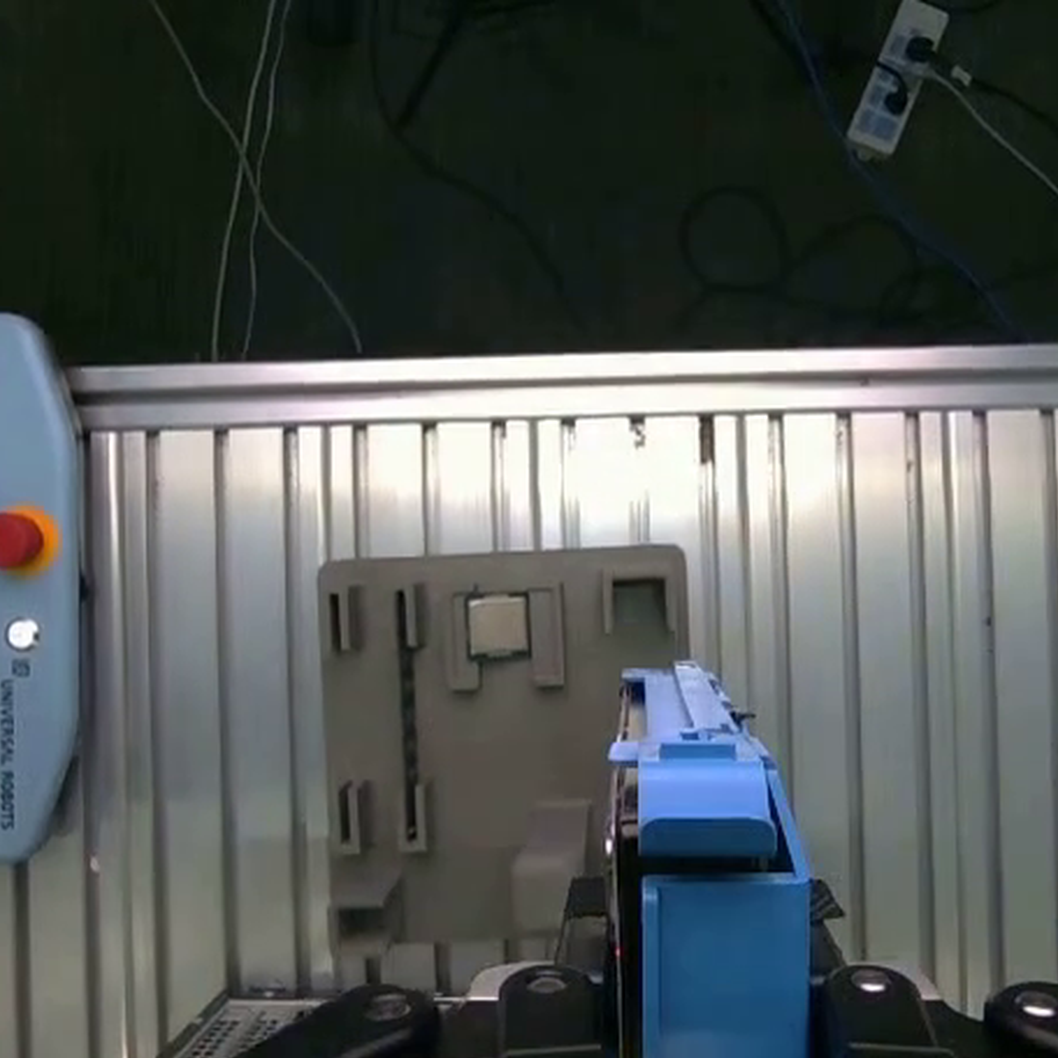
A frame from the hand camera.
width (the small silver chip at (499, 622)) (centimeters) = 3.3
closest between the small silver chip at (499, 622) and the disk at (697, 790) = disk
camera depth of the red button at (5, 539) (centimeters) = 47.1
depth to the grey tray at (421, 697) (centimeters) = 51.7
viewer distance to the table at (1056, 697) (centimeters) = 53.5
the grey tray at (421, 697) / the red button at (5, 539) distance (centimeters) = 22.8
